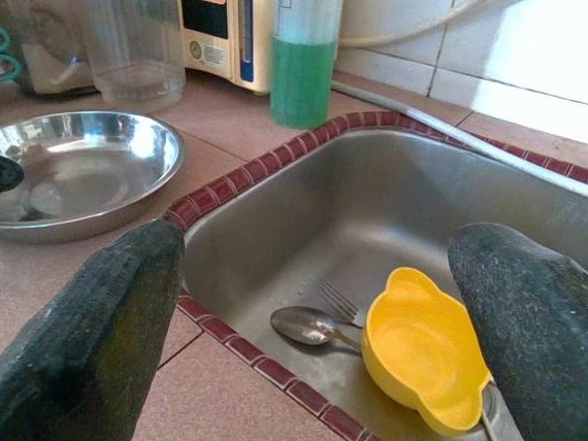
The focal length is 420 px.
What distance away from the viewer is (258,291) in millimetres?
420

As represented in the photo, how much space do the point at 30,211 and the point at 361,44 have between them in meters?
0.426

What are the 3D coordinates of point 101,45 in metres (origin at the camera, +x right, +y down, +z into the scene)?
(-0.191, -0.173, 0.401)

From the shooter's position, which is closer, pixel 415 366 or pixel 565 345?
pixel 565 345

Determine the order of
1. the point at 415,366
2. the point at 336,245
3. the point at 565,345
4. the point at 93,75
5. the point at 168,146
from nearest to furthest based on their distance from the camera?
the point at 565,345
the point at 168,146
the point at 415,366
the point at 93,75
the point at 336,245

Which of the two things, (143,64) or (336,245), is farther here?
(336,245)

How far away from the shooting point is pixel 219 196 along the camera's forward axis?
329 mm

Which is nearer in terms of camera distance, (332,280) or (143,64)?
(143,64)

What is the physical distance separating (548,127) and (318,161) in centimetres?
25.4

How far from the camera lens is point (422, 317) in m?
0.406

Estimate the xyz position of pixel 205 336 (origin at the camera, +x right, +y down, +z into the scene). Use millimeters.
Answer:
(-46, 61, 217)

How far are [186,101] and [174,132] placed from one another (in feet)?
0.462

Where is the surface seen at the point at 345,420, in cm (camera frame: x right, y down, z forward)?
(2.3, 9.0, 18.8)

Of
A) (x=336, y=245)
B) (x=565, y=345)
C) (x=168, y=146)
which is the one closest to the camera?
(x=565, y=345)

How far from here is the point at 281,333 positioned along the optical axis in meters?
0.416

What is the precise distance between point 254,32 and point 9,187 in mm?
256

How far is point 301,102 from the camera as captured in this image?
404 millimetres

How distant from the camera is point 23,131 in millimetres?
323

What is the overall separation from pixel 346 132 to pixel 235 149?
131 millimetres

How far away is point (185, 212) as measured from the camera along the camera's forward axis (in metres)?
0.304

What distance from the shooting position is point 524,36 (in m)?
0.427

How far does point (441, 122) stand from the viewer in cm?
43.7

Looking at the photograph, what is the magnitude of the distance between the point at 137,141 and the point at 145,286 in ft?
0.987
